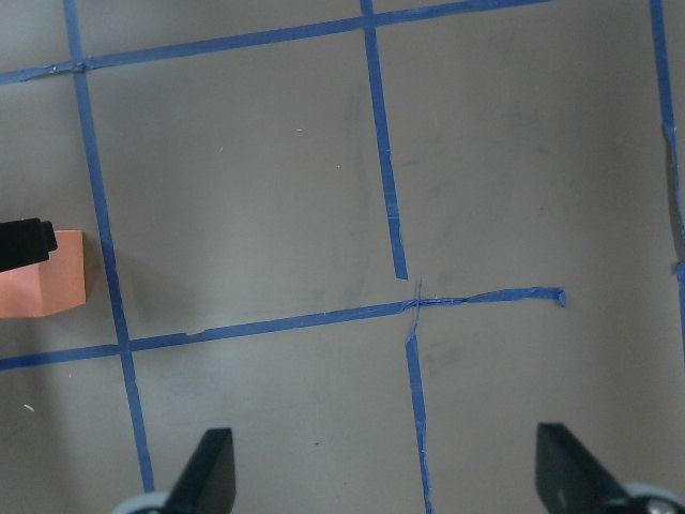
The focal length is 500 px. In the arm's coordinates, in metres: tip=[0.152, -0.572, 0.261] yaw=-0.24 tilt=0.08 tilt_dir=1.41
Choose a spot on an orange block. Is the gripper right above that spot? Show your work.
Orange block: at (46, 288)
Going straight down, the gripper lands at: (364, 319)
Offset right in the picture ≈ -0.238 m
Offset up in the picture ≈ 0.038 m
Picture right, in the arm's axes = (cos(yaw), sin(yaw)) = (cos(-0.24), sin(-0.24)) = (0.971, -0.238)
Picture up, in the arm's axes = (-sin(yaw), cos(yaw)) = (0.238, 0.971)
Move = offset right × picture right + offset up × picture up = -0.238 × (0.971, -0.238) + 0.038 × (0.238, 0.971) = (-0.222, 0.094) m
Goal = tip + move = (0.152, -0.572) + (-0.222, 0.094) = (-0.070, -0.478) m
Distance to move = √((-0.222)² + 0.094²) = 0.241 m
Lined up (within 0.02 m)? 0.241 ≥ 0.02, so no
